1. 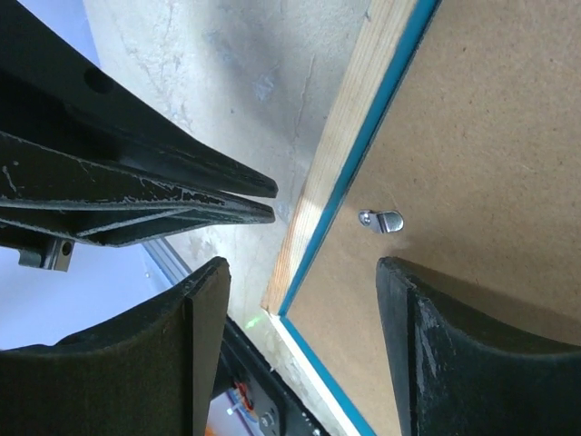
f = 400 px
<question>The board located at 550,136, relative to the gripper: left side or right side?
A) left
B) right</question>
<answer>B) right</answer>
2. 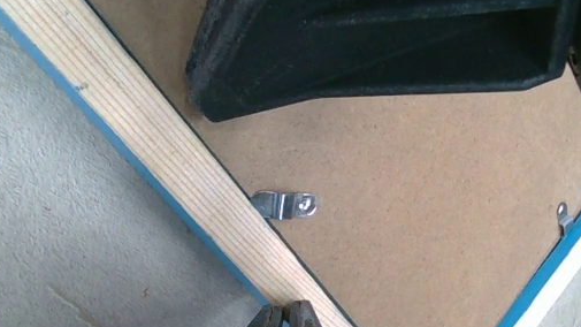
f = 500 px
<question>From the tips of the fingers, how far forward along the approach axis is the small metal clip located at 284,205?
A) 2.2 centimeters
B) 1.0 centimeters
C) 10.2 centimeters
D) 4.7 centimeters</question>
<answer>A) 2.2 centimeters</answer>
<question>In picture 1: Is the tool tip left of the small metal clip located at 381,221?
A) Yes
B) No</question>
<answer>A) Yes</answer>
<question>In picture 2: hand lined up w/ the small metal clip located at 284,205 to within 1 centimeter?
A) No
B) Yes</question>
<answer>A) No</answer>
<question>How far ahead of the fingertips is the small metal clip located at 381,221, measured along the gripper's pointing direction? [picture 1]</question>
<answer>1.0 centimeters</answer>
